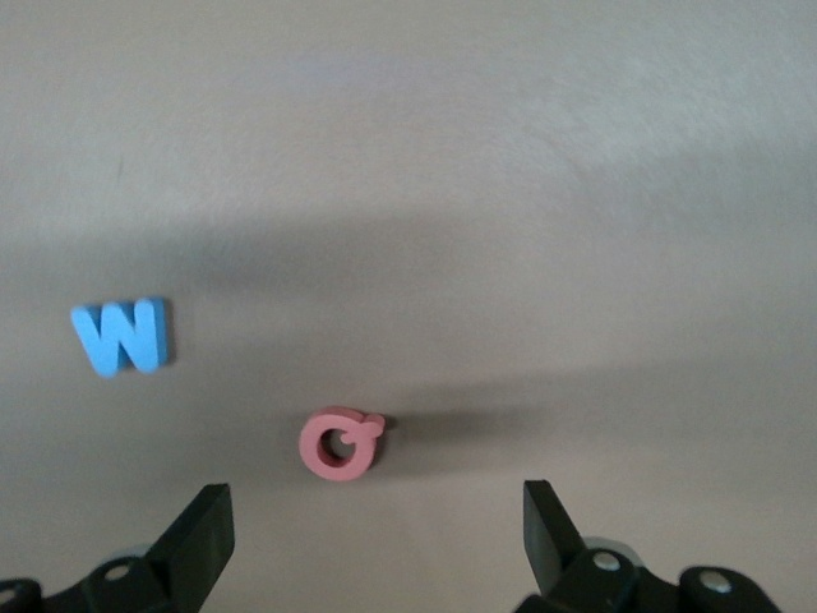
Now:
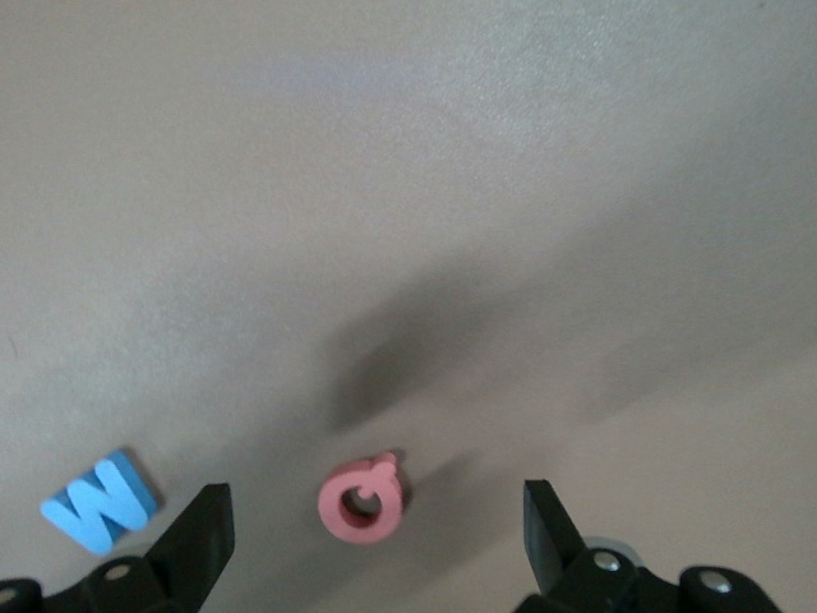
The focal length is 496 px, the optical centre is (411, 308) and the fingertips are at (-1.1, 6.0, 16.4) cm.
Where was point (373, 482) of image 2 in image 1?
[358, 432]
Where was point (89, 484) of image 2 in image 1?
[123, 314]
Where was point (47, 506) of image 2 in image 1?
[78, 313]
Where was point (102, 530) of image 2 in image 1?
[113, 357]
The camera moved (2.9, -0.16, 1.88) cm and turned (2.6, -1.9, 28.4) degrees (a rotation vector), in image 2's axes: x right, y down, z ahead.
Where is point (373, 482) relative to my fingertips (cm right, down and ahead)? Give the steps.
Same point in image 1: (358, 432)
Lens distortion: small
Corrected for the turn = (358, 432) rotated by (-2.6, 1.9, -28.4) degrees = (445, 462)
Shift in x = 445 - 373 = 72 px
Pixels from centre = 445 - 411 = 34 px
Depth = (focal length * move right - pixels from centre * move ahead) / shift = (496 * 2.9 - 34 * 1.88) / 72 = (1438.4 - 63.92) / 72 = 1374.48 / 72 = 19.1 cm
Right of the camera = (x - centre x) * depth / focal length = (373 - 411) * 19.1 / 496 = -1.5 cm
Down from the camera = (y - centre y) * depth / focal length = (482 - 308) * 19.1 / 496 = 6.7 cm
From the fingertips = (right, down, depth) - fingertips = (-1.5, 6.7, 19.1) - (-1.1, 6.0, 16.4) = (-0.4, 0.7, 2.7) cm
Is that point where the fingertips would close? no
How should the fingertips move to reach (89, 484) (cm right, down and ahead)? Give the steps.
Same point in image 1: (123, 314)
Lens distortion: small
Corrected for the turn = (123, 314) rotated by (-2.6, 1.9, -28.4) degrees = (184, 466)
Shift in x = 184 - 89 = 95 px
Pixels from centre = 184 - 411 = -227 px
Depth = (focal length * move right - pixels from centre * move ahead) / shift = (496 * 2.9 - (-227) * 1.88) / 95 = (1438.4 - (-426.76)) / 95 = 1865.16 / 95 = 19.6 cm
Right of the camera: about -12.8 cm
Down from the camera: about 7.1 cm
From the fingertips = (right, down, depth) - fingertips = (-12.8, 7.1, 19.6) - (-1.1, 6.0, 16.4) = (-11.7, 1.1, 3.2) cm
Is that point where the fingertips would close? no
